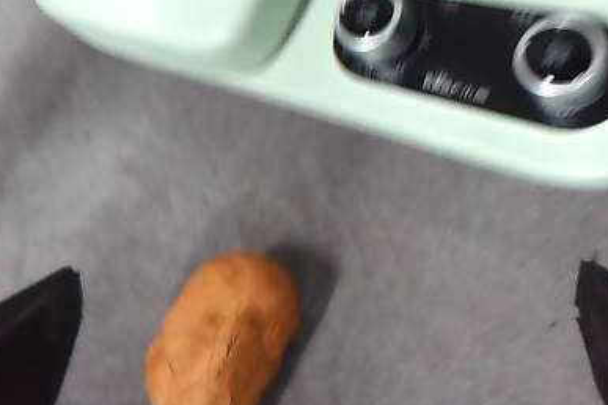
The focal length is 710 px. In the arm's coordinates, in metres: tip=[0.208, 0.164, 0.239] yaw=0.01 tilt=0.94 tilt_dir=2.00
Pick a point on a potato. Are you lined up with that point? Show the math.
Potato: at (223, 347)
Going straight down, the gripper lands at: (579, 396)
Gap right in the image ≈ -0.140 m
Gap up in the image ≈ 0.020 m
Image right, in the arm's axes = (cos(yaw), sin(yaw)) = (cos(0.01), sin(0.01)) = (1.000, 0.010)
Image up, in the arm's axes = (-sin(yaw), cos(yaw)) = (-0.010, 1.000)
Move = gap right * image right + gap up * image up = -0.140 * (1.000, 0.010) + 0.020 * (-0.010, 1.000) = (-0.140, 0.019) m
Target = tip + move = (0.208, 0.164) + (-0.140, 0.019) = (0.068, 0.183) m
Distance to move = sqrt((-0.140)^2 + 0.019^2) = 0.141 m
Lined up (within 0.02 m)? 0.141 >= 0.02, so no
